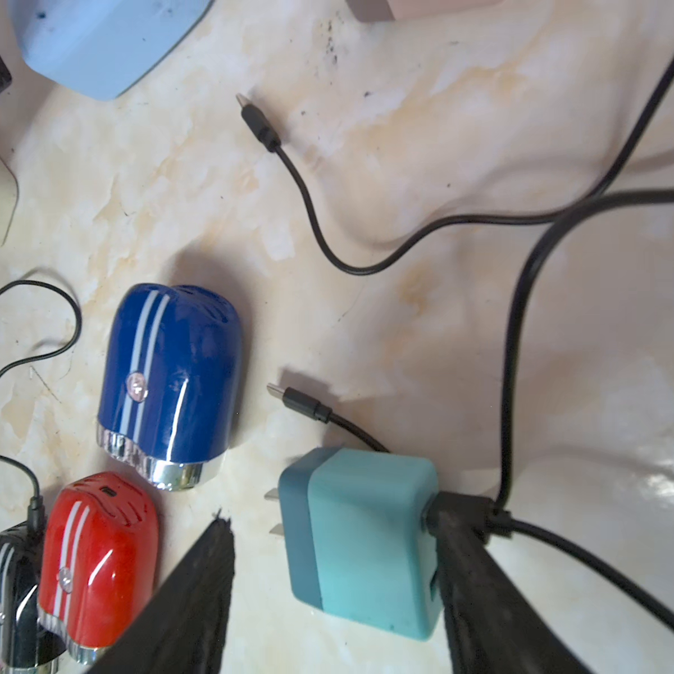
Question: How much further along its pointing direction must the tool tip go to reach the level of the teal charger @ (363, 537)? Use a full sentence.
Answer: In the gripper's forward direction, the gap from the tips to the teal charger @ (363, 537) measures 0.3 inches.

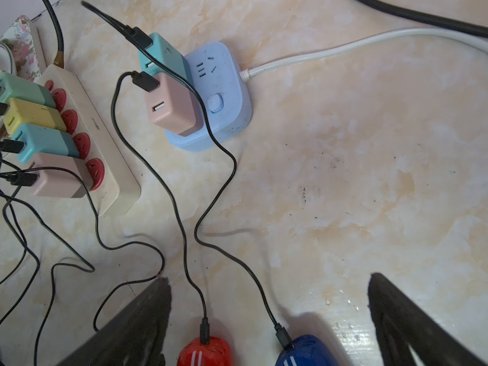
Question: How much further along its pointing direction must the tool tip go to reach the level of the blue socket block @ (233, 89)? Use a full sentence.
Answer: In the gripper's forward direction, the gap from the tips to the blue socket block @ (233, 89) measures 6.7 inches.

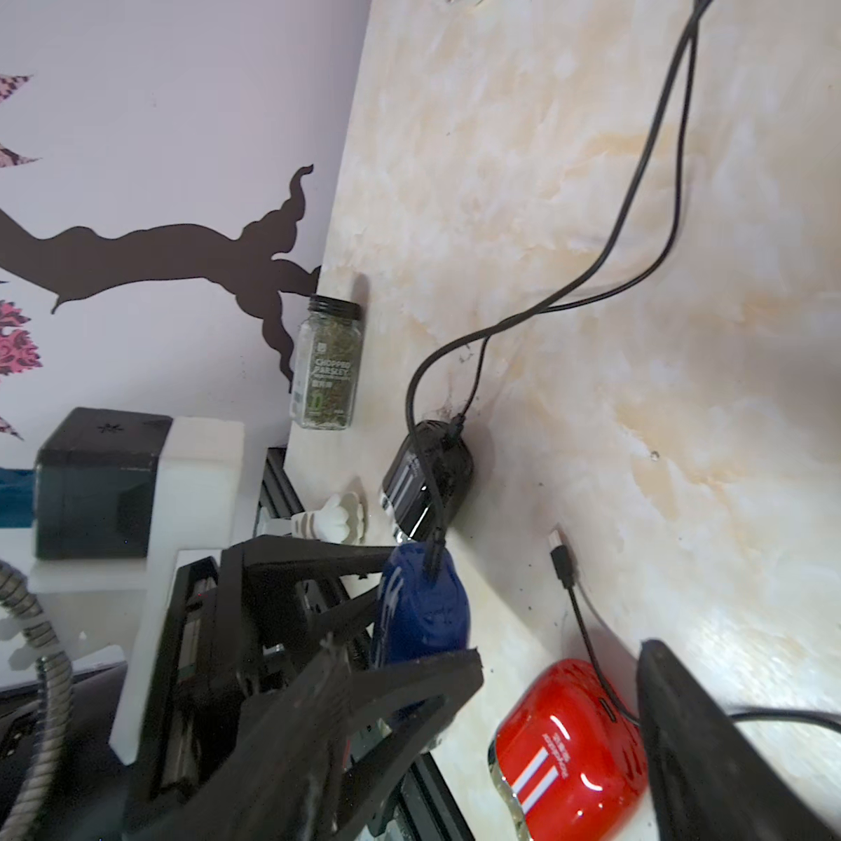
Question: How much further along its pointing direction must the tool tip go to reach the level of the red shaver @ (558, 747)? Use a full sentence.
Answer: In the gripper's forward direction, the gap from the tips to the red shaver @ (558, 747) measures 1.8 inches.

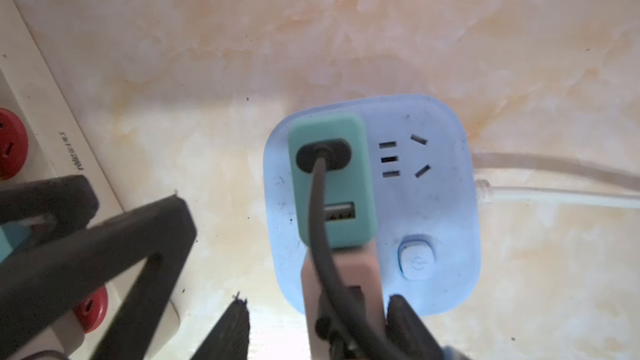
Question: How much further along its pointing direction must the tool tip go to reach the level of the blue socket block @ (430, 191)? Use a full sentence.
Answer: In the gripper's forward direction, the gap from the tips to the blue socket block @ (430, 191) measures 2.0 inches.

